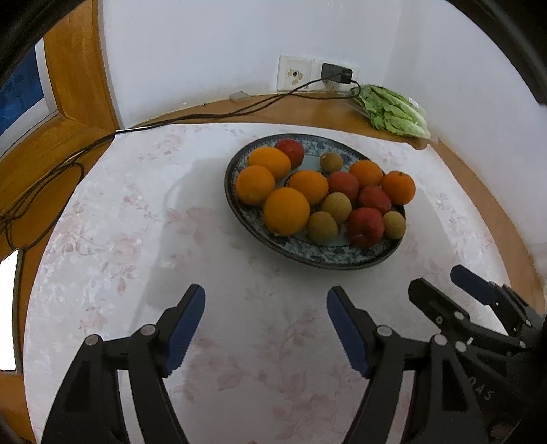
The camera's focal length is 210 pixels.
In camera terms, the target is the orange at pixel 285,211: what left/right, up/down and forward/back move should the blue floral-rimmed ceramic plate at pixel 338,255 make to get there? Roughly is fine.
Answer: Left by 41 mm, up by 31 mm, back by 10 mm.
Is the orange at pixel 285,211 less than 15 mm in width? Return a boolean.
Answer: False
